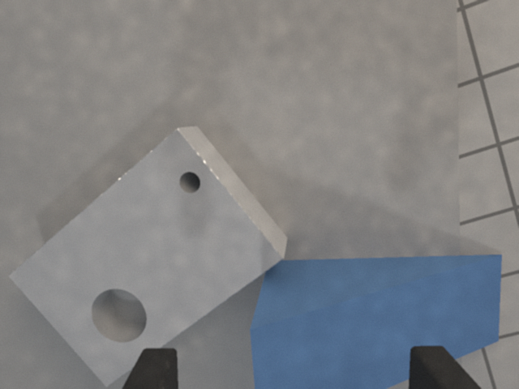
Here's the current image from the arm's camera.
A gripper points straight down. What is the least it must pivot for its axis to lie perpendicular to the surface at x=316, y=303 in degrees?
90
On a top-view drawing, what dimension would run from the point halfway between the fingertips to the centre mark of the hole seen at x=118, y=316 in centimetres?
9.1
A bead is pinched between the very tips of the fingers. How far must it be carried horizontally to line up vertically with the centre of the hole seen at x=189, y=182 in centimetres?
7.7
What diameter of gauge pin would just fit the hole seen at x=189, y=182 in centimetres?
1.0
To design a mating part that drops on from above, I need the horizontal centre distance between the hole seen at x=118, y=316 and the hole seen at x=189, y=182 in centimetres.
8.0
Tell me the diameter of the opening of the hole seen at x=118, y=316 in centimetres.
3.0
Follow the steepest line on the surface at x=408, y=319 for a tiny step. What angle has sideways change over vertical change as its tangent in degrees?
59
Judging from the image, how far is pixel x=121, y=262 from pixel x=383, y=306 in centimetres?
12.6
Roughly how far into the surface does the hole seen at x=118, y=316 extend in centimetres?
2.0
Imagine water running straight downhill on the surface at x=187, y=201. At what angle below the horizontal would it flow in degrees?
0
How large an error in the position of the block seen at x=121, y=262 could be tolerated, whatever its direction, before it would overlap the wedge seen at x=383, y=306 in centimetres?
0.4
